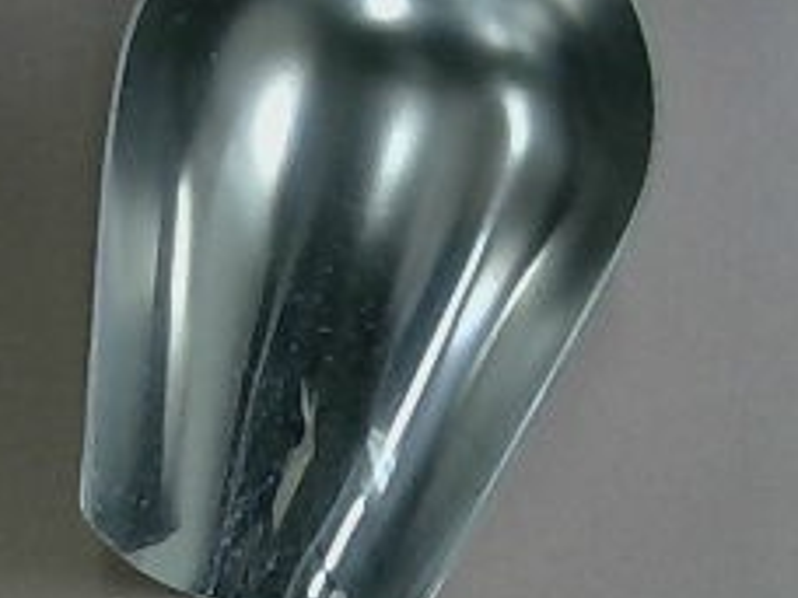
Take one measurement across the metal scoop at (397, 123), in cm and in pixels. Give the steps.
Real size: about 9.5 cm
Endpoints: (116, 103), (650, 142)
Apparent size = sqrt((650 - 116)^2 + (142 - 103)^2) = 535 px
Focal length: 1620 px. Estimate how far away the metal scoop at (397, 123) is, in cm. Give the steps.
Depth = focal length * real size / apparent size = 1620 * 9.5 / 535 = 28.8 cm
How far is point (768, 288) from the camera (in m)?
0.332
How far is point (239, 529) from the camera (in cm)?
31.2
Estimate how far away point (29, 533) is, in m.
0.325
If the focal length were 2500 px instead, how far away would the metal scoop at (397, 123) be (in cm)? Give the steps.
Depth = focal length * real size / apparent size = 2500 * 9.5 / 535 = 44.4 cm
